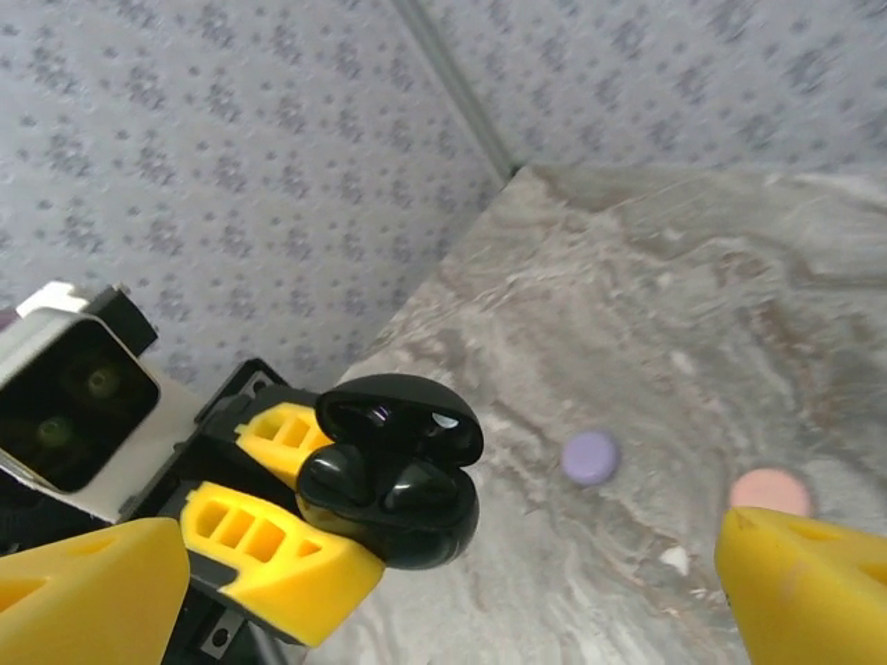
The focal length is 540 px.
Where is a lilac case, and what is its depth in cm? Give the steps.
Pixel: (592, 456)
Opposite edges: (561, 458), (618, 458)
Size in pixels = 618 - 561 = 57 px
Actual size ≈ 4.9 cm
Depth = focal length * actual size / size in pixels = 540 * 4.9 / 57 = 46.4 cm
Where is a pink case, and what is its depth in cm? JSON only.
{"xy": [769, 491], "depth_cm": 37.5}
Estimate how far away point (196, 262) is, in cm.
70.7
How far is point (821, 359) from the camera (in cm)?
43.1
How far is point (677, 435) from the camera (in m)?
0.458
